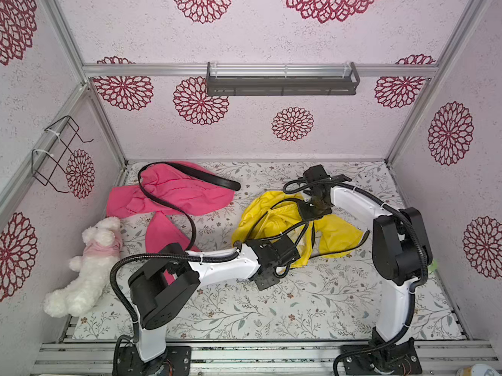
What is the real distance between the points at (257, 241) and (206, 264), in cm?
17.9
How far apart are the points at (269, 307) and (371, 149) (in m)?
0.817
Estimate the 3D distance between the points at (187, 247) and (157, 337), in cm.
35.4
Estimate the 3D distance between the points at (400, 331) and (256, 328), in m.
0.374
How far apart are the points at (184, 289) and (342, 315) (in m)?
0.583
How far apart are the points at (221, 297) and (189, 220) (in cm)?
26.6
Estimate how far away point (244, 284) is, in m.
0.891
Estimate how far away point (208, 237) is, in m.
0.995
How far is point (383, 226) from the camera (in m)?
0.536
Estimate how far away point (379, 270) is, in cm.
57.9
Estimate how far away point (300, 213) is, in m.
0.898
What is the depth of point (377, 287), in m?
0.889
